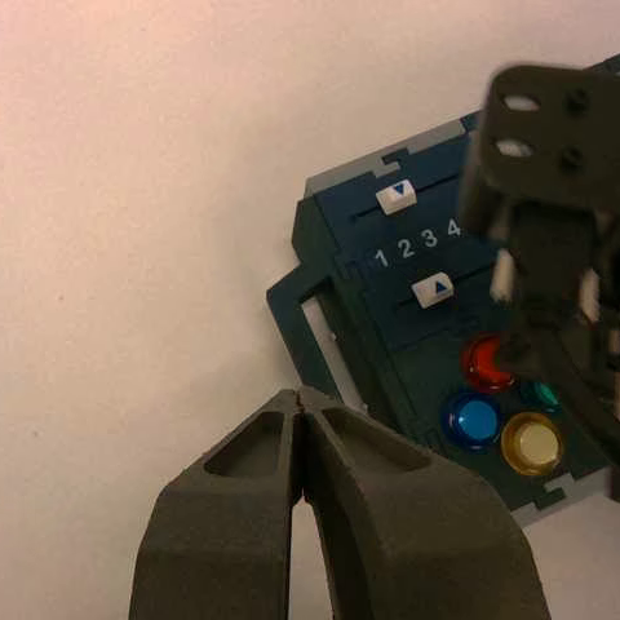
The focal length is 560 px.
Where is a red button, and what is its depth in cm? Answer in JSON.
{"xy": [486, 364], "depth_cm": 29.5}
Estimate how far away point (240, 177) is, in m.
0.413
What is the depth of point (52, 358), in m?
0.389
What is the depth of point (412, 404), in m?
0.299
